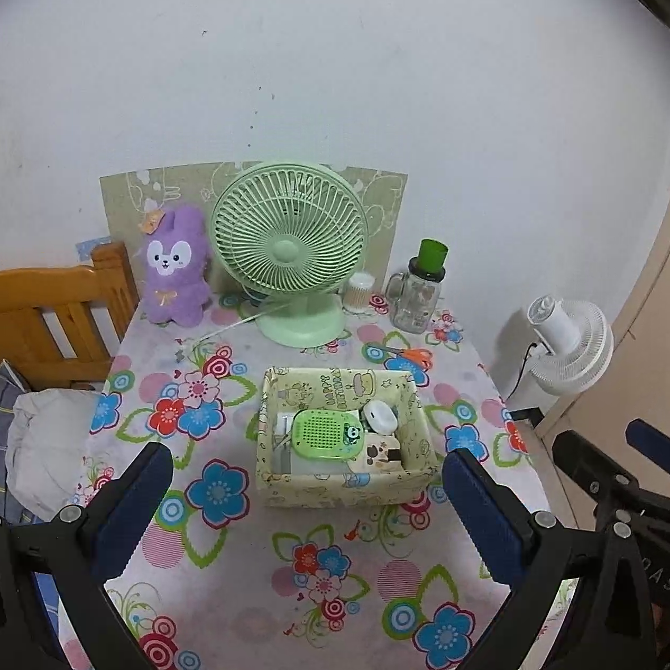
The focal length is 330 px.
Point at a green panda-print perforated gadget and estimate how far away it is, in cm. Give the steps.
Position in the image: (323, 434)
Edges: (291, 433), (364, 436)
Apparent size = √((364 - 291)² + (436 - 433)²) = 73 px
Physical size ≈ 9.3 cm
Distance from the camera = focal length × physical size / apparent size = 330 × 9.3 / 73 = 42.0 cm
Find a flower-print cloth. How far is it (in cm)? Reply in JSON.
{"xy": [229, 580], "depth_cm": 30.4}
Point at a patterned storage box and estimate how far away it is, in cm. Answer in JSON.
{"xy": [294, 389], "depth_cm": 43.4}
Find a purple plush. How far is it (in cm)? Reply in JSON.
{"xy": [176, 250], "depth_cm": 53.5}
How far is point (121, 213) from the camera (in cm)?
53.0
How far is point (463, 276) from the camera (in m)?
0.74
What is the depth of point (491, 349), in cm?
94.1
